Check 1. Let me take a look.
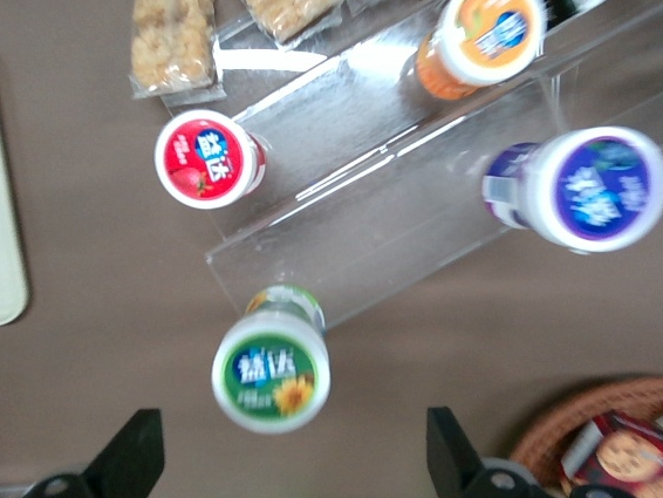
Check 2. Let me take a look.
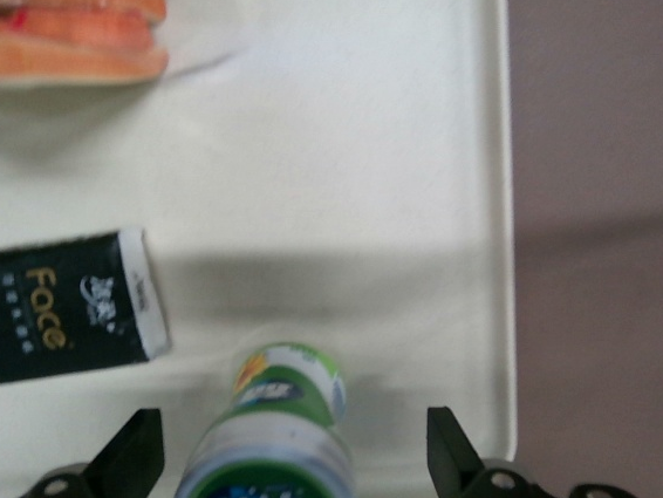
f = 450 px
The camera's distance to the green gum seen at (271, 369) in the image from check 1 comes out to 20.4 centimetres.
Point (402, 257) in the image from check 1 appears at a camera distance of 28.9 centimetres.
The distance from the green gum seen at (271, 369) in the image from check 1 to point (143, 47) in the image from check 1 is 29.4 centimetres.
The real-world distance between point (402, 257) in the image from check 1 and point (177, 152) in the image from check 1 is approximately 14.9 centimetres.
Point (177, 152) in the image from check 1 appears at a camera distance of 25.1 centimetres.
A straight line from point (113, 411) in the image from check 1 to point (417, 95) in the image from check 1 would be 43.3 centimetres long.
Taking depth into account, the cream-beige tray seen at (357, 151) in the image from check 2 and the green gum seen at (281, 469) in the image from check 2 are 12.5 centimetres apart.
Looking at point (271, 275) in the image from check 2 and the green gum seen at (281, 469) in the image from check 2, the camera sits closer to the green gum seen at (281, 469) in the image from check 2.
